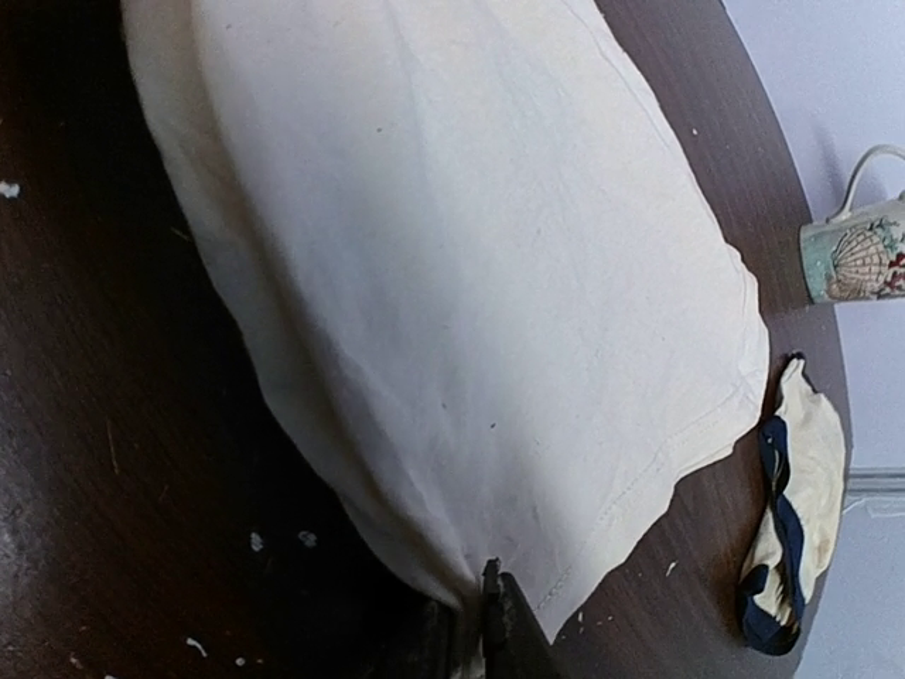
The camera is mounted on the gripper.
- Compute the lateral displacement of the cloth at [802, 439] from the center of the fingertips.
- 21.5 cm to the right, more or less.
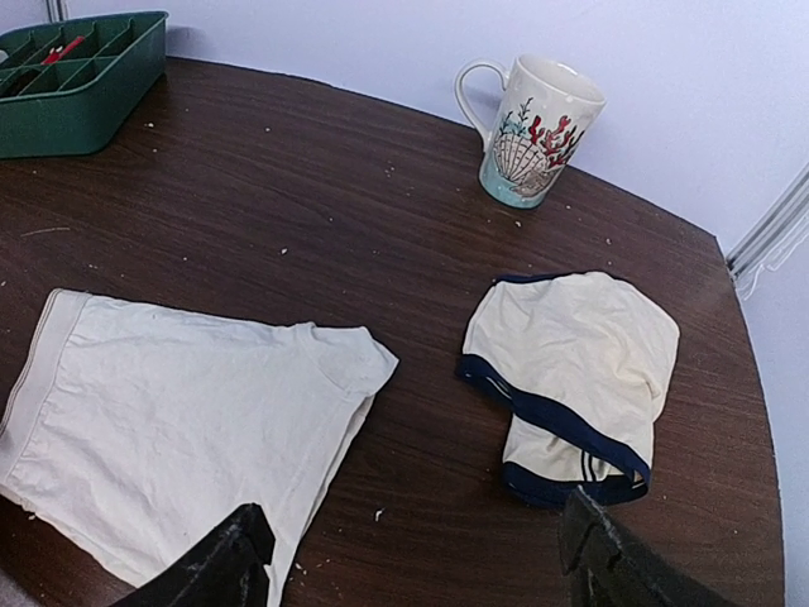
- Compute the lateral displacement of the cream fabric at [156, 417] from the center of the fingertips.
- 15.4 cm to the left, more or less.
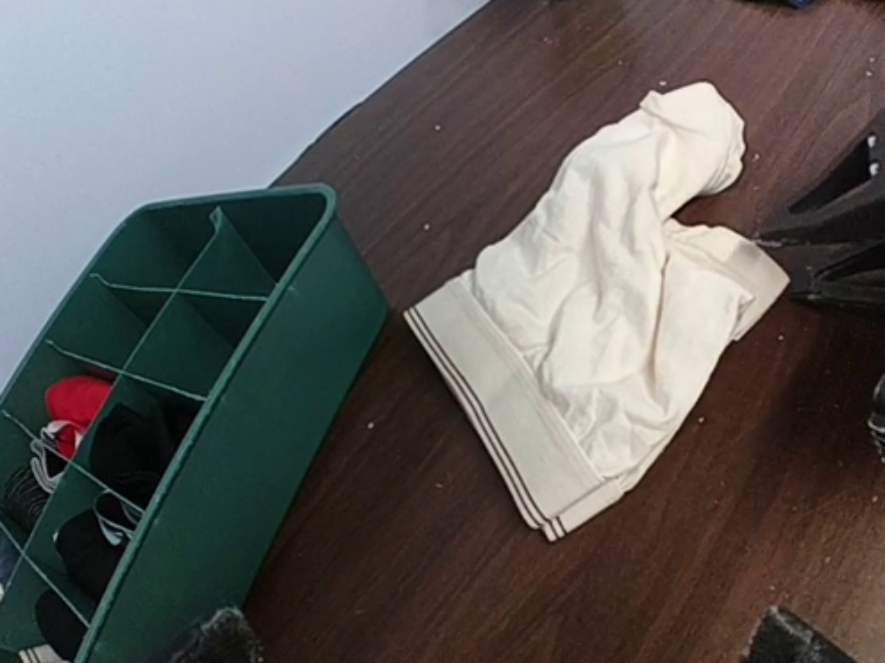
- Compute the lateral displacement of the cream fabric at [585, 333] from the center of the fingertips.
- 3.8 cm to the right, more or less.
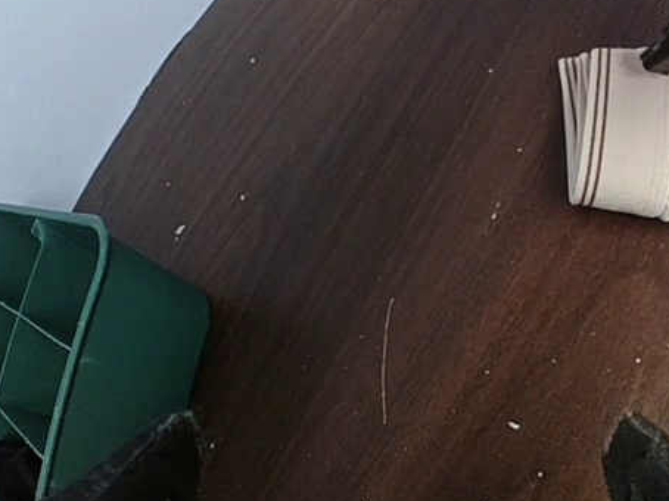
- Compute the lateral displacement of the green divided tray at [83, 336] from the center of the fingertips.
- 13.5 cm to the left, more or less.
